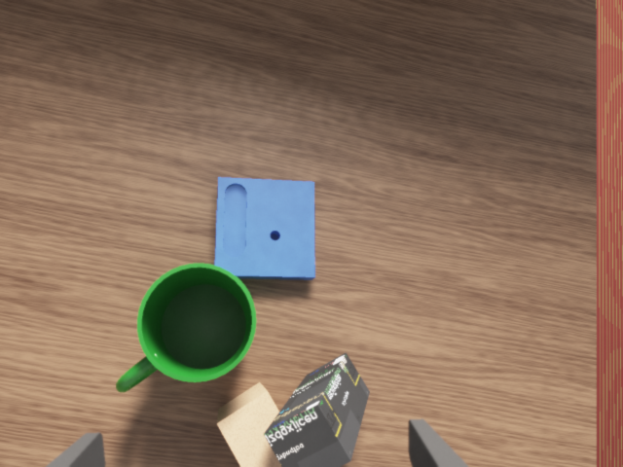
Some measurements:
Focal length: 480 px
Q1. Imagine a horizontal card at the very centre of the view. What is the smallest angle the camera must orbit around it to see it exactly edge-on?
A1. roughly 74 deg

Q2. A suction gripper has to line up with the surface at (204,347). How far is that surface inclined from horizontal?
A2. roughly 0 deg

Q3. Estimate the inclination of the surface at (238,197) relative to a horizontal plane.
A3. roughly 0 deg

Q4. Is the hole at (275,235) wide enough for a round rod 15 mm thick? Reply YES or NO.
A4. NO

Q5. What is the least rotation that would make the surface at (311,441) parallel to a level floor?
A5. roughly 26 deg

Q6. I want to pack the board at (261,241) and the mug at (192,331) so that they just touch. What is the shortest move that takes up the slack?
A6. roughly 4 mm

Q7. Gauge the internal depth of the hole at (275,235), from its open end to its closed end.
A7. roughly 13 mm

